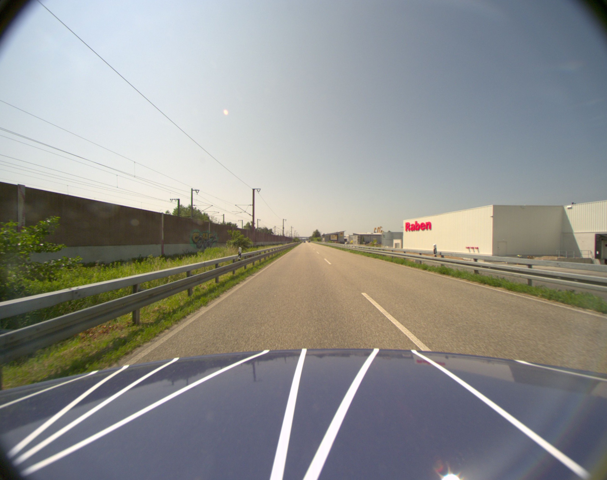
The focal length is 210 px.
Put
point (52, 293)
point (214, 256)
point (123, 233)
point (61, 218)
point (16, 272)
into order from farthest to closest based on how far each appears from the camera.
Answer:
point (214, 256) > point (123, 233) > point (61, 218) > point (52, 293) > point (16, 272)

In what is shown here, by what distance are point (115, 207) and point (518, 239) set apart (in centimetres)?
4686

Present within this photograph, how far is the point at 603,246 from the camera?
28.1m

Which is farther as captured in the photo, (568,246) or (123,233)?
(568,246)

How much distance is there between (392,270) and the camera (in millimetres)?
11384

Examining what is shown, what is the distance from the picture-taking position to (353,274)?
10224mm

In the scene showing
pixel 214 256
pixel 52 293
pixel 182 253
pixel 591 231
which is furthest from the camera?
pixel 591 231

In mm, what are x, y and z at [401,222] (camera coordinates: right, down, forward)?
(25736, -5159, 56389)

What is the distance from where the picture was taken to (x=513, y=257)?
3030 centimetres

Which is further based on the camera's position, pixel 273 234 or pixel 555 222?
pixel 273 234

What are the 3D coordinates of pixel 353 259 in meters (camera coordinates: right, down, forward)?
(4.13, 1.46, 18.24)

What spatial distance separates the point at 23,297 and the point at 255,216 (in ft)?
126

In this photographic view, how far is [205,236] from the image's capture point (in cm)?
2158

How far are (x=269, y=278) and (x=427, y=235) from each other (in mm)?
46654

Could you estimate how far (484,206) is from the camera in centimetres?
3288

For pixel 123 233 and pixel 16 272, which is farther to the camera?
pixel 123 233

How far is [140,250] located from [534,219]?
48.7 m

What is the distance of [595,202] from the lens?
2863 cm

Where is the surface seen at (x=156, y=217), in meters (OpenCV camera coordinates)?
(-10.09, -1.70, 14.48)

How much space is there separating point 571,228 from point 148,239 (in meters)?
52.1

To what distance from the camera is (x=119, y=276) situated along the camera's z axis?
7940 millimetres

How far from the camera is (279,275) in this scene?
10.3 metres

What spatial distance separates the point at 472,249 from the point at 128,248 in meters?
44.2
